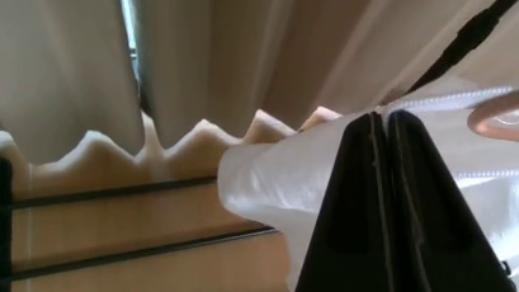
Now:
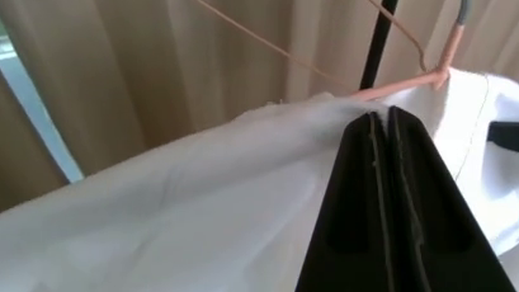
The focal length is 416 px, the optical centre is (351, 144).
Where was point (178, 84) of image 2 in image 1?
out of view
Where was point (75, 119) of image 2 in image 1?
out of view
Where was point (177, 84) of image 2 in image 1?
out of view
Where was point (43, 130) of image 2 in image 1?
out of view
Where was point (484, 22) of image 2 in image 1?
out of view
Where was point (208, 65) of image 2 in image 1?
out of view
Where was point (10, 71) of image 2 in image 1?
out of view
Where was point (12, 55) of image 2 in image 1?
out of view
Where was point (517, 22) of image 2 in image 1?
out of view
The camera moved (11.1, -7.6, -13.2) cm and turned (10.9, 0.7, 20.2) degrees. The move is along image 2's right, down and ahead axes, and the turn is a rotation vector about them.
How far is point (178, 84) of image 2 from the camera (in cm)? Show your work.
Match in image 1: out of view, so can't triangulate
Depth ≈ 70.2 cm
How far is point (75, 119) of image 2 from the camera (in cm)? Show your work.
Match in image 1: out of view, so can't triangulate
Depth ≈ 62.2 cm
